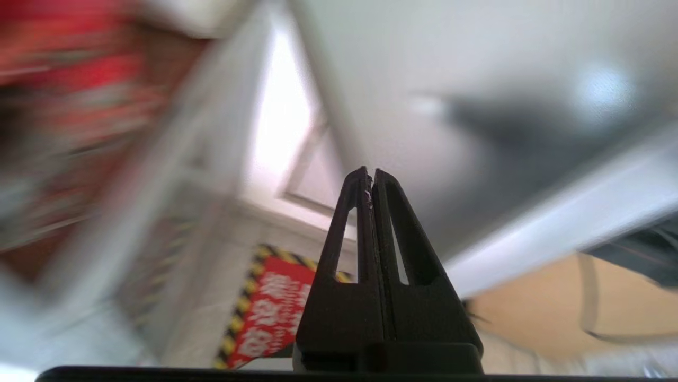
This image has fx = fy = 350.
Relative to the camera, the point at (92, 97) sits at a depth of 0.328 m.
